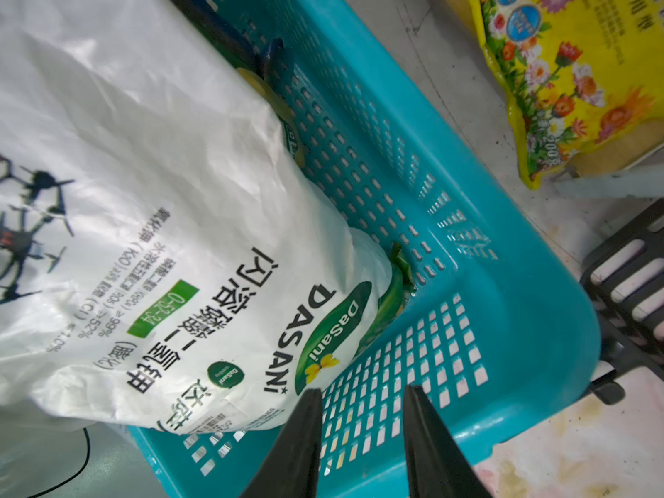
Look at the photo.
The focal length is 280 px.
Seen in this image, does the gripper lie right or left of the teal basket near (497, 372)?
left
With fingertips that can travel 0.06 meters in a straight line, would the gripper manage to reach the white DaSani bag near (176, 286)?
No
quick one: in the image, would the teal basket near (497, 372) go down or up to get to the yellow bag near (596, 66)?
up
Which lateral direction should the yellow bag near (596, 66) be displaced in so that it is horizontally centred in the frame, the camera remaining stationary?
left
